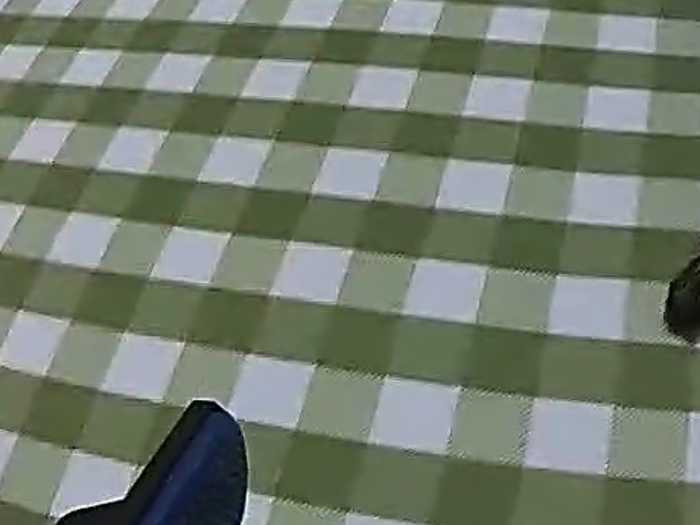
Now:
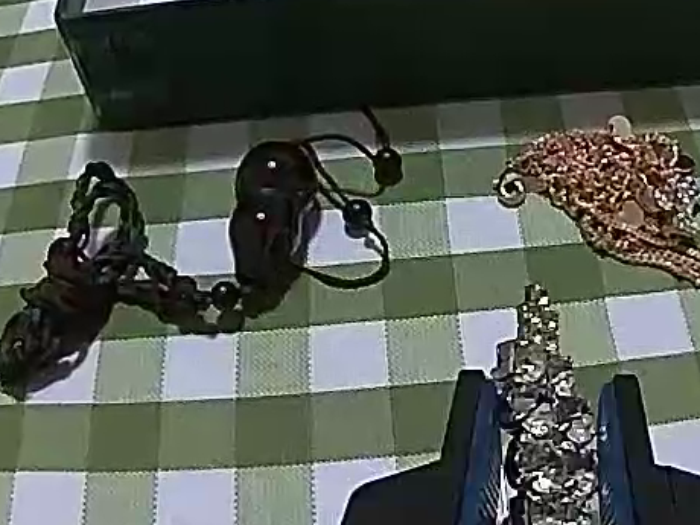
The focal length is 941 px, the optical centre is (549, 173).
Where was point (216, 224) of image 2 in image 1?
out of view
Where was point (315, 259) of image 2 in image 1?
out of view
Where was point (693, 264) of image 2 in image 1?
out of view
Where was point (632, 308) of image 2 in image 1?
out of view
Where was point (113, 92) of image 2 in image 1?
out of view
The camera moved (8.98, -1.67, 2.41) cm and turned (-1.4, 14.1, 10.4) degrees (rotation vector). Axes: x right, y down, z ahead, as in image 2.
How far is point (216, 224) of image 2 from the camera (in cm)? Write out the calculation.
In image 1: out of view, so can't triangulate
Estimated depth ≈ 19.0 cm
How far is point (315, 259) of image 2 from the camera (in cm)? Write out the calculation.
In image 1: out of view, so can't triangulate
Estimated depth ≈ 18.6 cm
